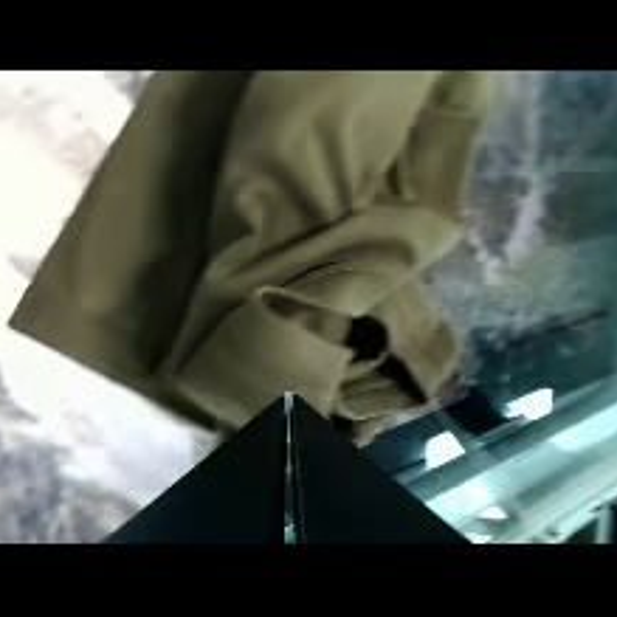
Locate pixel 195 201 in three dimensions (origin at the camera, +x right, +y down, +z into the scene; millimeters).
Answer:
(-62, -59, 370)

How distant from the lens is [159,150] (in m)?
0.351

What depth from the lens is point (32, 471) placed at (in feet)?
1.217

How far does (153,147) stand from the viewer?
34.9 cm

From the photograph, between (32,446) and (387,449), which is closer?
(32,446)

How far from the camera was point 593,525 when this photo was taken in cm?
73.2

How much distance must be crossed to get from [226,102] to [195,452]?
21.4 centimetres

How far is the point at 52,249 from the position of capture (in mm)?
334

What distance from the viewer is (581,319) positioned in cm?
66.7

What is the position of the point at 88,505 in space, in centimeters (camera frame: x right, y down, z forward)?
(-12.9, 11.6, 39.1)

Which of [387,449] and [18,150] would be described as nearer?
[18,150]

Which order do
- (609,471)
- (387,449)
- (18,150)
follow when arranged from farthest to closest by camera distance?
(609,471), (387,449), (18,150)

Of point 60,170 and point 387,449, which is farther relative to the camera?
point 387,449

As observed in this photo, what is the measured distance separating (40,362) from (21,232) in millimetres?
71

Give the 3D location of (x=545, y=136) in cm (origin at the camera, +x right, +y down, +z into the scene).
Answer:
(18.8, -13.7, 54.7)

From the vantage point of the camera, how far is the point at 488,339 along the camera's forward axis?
1.923 ft

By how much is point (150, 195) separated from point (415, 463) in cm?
33.3

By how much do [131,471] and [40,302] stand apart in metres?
0.123

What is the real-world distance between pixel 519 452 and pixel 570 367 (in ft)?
0.336

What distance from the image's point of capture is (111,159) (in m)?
0.339

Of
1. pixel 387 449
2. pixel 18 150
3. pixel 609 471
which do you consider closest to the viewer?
pixel 18 150

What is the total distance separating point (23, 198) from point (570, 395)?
553 millimetres

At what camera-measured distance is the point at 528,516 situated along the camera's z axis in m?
0.669
